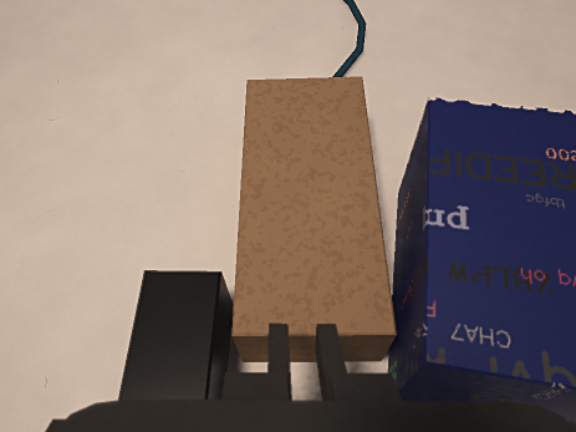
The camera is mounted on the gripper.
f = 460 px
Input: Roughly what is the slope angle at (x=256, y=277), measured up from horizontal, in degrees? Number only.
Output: 0
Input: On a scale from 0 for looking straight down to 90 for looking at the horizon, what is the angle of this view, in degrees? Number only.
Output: 31
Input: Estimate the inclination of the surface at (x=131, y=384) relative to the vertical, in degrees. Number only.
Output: 90
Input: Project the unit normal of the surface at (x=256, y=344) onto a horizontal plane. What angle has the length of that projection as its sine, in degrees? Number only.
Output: 90
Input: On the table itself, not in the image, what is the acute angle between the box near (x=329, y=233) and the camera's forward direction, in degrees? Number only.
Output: 2
